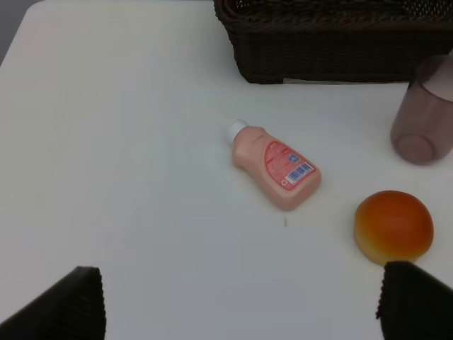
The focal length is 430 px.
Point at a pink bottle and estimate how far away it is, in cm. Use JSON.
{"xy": [288, 177], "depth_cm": 40.6}
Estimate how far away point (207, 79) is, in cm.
53.6
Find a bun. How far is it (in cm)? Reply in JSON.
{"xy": [393, 222], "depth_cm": 36.4}
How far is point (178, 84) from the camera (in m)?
0.531
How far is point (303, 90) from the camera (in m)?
0.524
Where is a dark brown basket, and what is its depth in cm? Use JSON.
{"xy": [340, 40], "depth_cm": 46.6}
